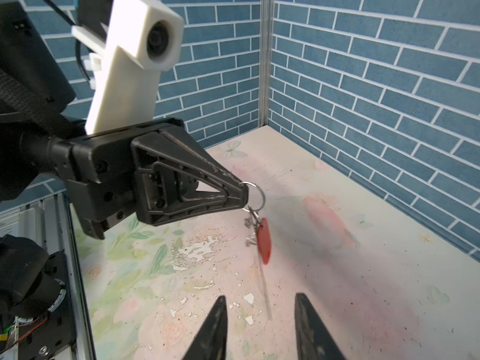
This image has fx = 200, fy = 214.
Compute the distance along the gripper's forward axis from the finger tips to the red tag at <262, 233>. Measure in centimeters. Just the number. 5.5
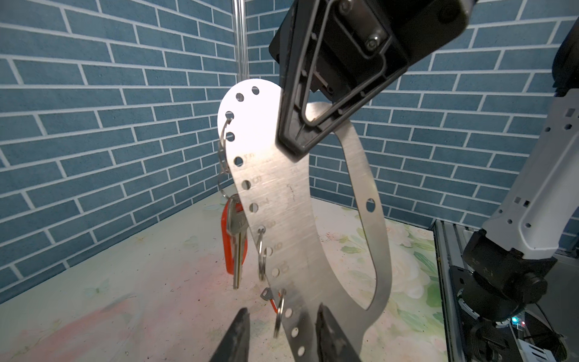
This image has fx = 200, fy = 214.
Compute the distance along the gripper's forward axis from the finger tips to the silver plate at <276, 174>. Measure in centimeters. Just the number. 3.9
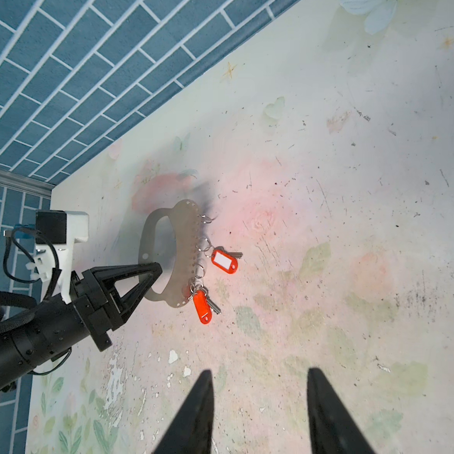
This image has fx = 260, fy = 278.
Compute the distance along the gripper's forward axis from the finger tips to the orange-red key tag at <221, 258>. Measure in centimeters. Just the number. 26.3
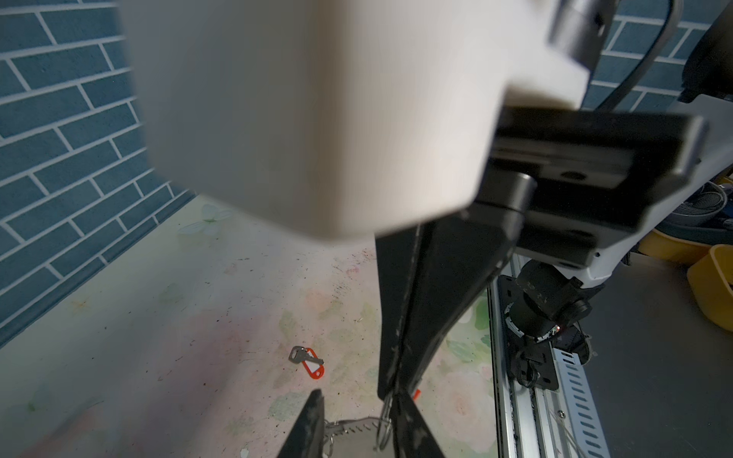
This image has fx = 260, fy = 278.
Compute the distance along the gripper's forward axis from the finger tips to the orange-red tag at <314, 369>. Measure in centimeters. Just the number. 20.8
